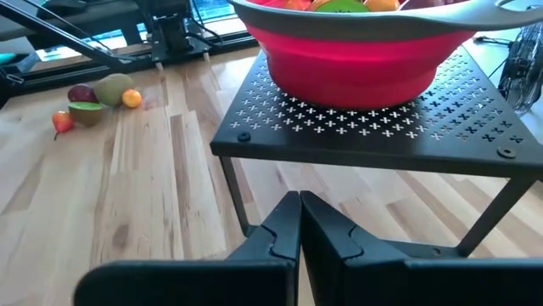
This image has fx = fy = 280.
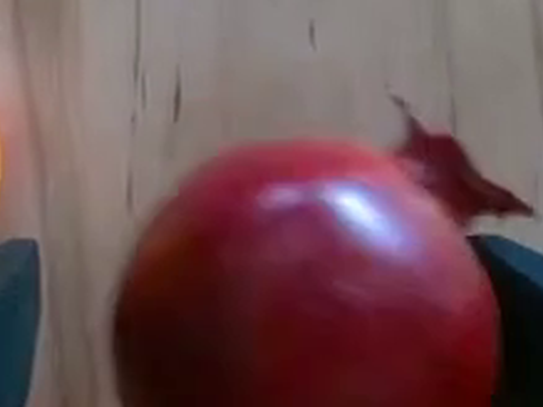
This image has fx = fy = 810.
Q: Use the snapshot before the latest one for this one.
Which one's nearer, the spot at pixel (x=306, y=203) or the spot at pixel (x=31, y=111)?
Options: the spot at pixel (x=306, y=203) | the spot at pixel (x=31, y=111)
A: the spot at pixel (x=306, y=203)
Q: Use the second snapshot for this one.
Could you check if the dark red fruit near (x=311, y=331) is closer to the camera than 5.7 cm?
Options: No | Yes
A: No
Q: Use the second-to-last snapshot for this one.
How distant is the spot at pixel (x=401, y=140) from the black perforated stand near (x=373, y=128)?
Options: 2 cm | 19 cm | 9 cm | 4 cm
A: 2 cm
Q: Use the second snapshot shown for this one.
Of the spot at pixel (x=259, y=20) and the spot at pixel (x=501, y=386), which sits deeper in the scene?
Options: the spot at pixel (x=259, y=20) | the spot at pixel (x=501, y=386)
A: the spot at pixel (x=259, y=20)
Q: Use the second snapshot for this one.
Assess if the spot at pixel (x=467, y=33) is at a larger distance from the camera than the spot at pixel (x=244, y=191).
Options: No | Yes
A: Yes
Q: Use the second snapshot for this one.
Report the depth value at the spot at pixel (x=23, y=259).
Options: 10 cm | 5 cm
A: 10 cm
